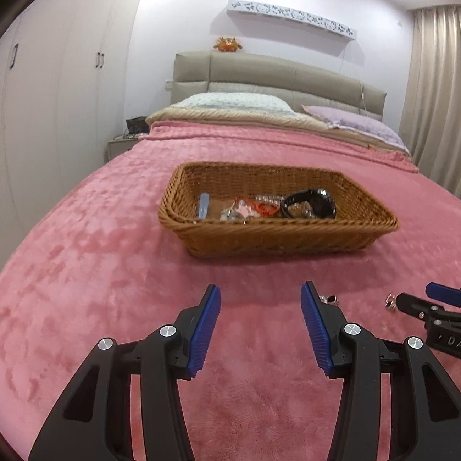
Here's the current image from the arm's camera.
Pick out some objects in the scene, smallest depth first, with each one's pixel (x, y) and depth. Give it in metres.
silver ring: [390, 303]; 0.205 m
black wristwatch: [323, 206]; 0.274 m
red bracelet: [264, 209]; 0.295 m
brown wicker basket: [361, 219]; 0.311 m
white pillow: [240, 101]; 1.061 m
purple pillow: [334, 117]; 1.151 m
nightstand: [116, 147]; 1.310 m
beige leather headboard: [297, 84]; 1.434 m

